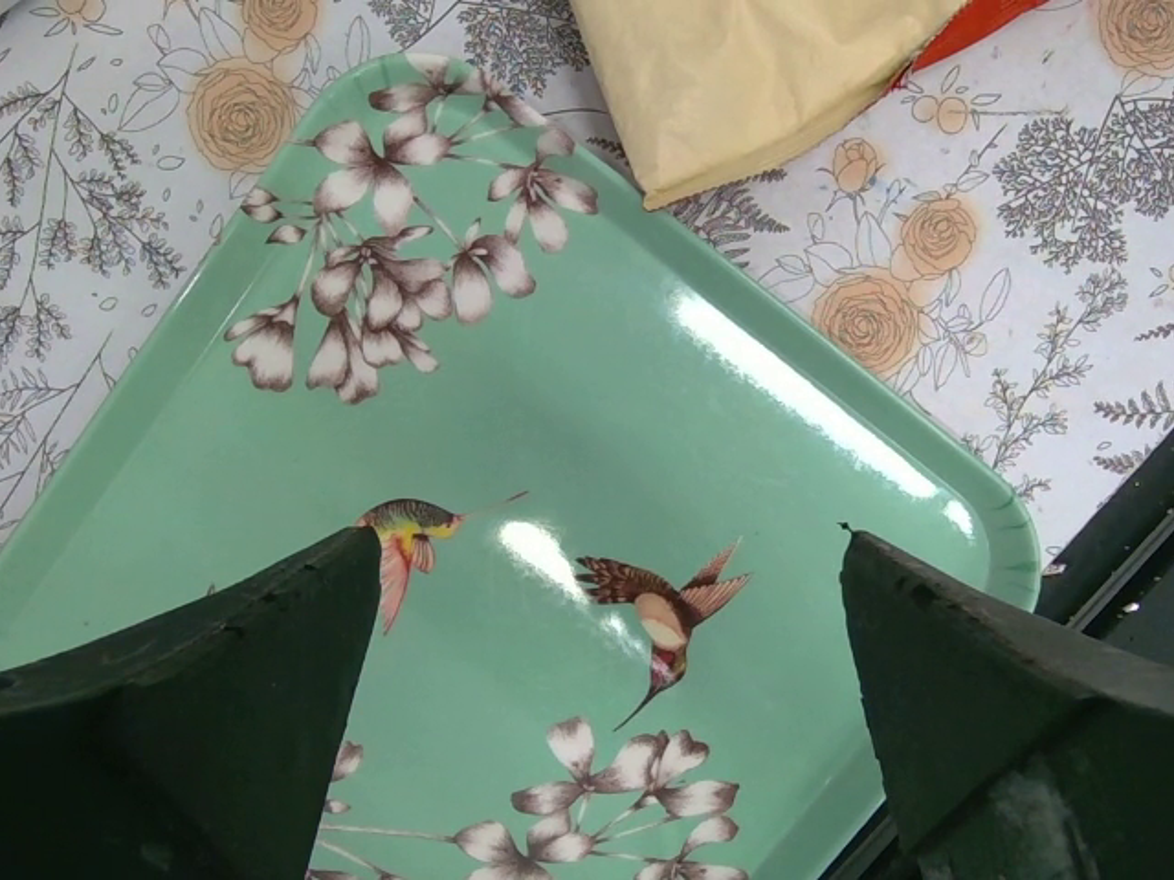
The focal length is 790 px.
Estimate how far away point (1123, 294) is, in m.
0.285
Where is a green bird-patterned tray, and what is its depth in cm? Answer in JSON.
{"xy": [465, 365], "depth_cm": 28.4}
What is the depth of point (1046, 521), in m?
0.293
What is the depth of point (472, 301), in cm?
28.2
